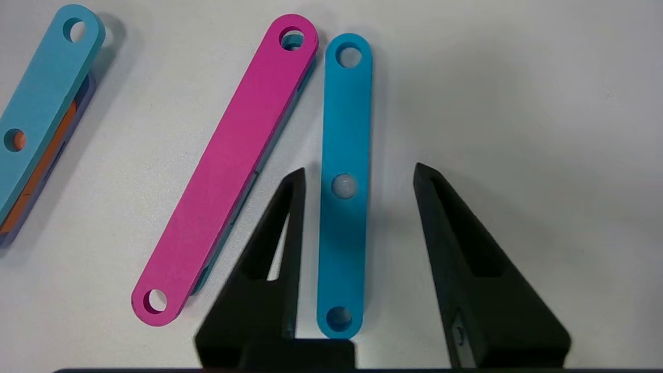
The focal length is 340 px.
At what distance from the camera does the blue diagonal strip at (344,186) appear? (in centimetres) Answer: Roughly 13.2 cm
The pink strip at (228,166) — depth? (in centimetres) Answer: Roughly 12.7 cm
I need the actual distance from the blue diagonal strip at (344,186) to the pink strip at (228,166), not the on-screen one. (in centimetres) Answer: Roughly 4.5 cm
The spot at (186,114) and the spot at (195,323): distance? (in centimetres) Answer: Roughly 8.7 cm
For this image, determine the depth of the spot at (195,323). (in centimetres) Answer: Roughly 13.9 cm
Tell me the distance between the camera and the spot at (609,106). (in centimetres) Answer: Roughly 13.0 cm
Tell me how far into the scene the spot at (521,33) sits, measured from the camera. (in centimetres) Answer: Roughly 13.2 cm
